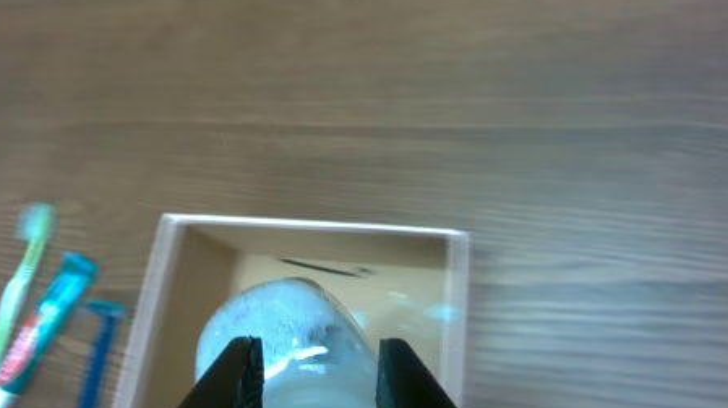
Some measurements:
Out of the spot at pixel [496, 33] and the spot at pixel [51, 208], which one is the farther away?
The spot at pixel [51, 208]

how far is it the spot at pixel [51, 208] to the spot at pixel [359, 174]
About 0.322 m

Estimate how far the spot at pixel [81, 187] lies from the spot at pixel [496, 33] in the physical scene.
About 0.417 m

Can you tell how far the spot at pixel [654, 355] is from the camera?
About 0.334 m

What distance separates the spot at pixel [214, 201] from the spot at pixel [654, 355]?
About 0.340 m

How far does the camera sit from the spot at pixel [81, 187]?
About 0.504 m

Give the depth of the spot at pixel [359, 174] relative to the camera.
About 0.426 m

